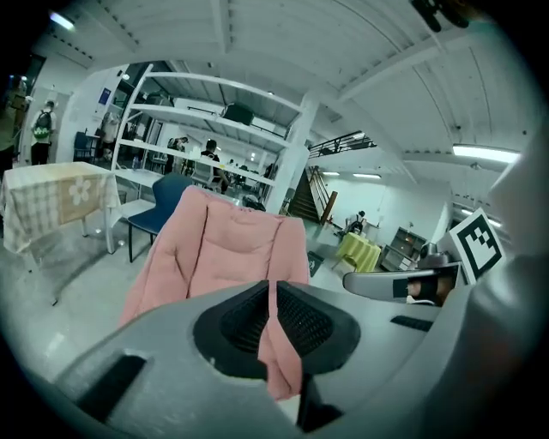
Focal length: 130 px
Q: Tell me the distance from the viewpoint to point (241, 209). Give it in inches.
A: The depth is 24.7 in.
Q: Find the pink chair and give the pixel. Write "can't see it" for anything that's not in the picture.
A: (224, 249)
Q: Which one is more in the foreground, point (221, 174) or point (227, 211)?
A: That would be point (227, 211).
